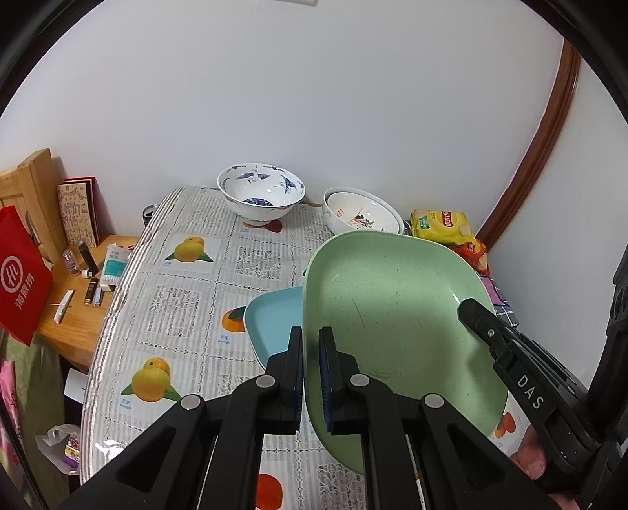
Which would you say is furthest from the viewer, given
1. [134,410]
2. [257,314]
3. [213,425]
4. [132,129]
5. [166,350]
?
[132,129]

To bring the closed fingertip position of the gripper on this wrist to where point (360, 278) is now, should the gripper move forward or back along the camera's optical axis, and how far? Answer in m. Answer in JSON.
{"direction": "forward", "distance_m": 0.030}

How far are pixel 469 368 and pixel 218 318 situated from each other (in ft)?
1.019

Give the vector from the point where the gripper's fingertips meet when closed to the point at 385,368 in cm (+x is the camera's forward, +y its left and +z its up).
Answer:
(0.8, -4.7, -2.5)

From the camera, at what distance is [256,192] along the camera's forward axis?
51.8 cm

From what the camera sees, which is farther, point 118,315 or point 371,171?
point 371,171

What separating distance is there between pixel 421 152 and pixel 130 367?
72.7cm

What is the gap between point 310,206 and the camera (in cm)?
58.3

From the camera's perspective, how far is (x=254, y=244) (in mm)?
444

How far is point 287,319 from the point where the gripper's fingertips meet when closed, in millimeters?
223

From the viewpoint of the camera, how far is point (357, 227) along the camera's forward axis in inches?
21.52

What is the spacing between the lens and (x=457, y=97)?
385 mm

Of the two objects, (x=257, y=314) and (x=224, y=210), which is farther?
(x=224, y=210)

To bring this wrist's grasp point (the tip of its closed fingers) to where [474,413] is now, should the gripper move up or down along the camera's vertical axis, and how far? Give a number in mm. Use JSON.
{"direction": "down", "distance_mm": 61}

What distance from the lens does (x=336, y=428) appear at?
0.220ft

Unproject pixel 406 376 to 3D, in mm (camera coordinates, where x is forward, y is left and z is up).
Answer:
(138, -62, -67)

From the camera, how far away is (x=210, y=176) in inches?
20.31

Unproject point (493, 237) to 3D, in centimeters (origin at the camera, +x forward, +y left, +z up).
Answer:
(67.2, -65.2, 12.7)

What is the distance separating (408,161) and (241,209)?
42.5 centimetres

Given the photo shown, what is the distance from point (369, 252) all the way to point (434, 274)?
0.057 metres

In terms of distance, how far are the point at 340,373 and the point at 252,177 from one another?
516 millimetres

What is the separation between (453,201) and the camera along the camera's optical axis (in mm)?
625

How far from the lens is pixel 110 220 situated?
0.542 meters

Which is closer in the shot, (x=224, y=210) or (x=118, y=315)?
(x=118, y=315)

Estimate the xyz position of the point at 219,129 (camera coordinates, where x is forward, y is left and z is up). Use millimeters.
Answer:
(436, 198, 315)

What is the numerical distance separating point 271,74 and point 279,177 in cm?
24.1

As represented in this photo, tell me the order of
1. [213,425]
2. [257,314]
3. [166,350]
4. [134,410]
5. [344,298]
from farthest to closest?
[257,314]
[166,350]
[134,410]
[344,298]
[213,425]
